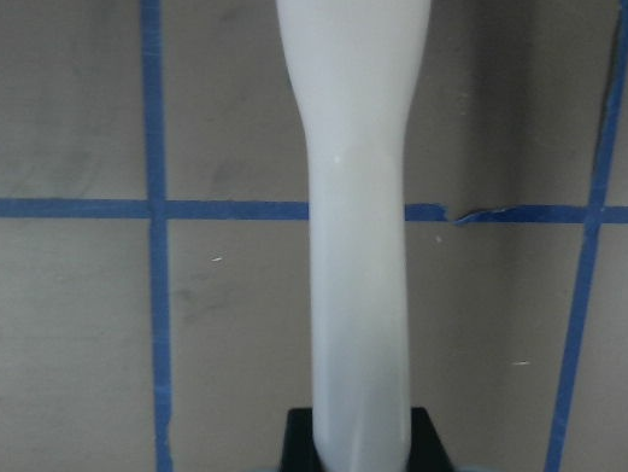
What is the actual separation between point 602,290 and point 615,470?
0.126 metres

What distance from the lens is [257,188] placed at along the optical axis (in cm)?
29.4

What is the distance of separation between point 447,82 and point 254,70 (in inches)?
3.88

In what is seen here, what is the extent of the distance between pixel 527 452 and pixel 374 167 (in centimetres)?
28.9

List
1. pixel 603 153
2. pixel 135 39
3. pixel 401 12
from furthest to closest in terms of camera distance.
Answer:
pixel 603 153 > pixel 135 39 > pixel 401 12

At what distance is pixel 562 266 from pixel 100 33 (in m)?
0.274

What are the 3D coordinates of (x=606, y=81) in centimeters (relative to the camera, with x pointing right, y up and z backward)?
(15.3, 8.0, -28.8)

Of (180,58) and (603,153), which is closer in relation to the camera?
(180,58)

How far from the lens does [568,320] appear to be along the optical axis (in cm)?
32.4

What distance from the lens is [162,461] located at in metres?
0.332

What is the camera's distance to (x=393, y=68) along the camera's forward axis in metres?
0.131

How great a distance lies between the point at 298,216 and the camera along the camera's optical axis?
30.0 cm

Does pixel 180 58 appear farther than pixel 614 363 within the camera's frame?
No

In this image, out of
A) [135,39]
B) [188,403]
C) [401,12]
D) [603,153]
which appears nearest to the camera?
[401,12]

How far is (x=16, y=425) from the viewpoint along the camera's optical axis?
0.321 m

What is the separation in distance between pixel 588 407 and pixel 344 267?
0.932ft

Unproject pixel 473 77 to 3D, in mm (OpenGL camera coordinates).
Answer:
(82, 81, -285)

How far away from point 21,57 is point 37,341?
15.0 centimetres

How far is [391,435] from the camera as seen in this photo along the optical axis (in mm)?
127

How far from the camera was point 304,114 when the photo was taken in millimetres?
138

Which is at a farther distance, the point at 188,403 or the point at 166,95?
the point at 188,403

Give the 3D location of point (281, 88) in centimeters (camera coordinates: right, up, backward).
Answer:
(-1.6, 7.4, -28.2)

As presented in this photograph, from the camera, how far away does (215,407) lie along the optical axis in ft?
1.068
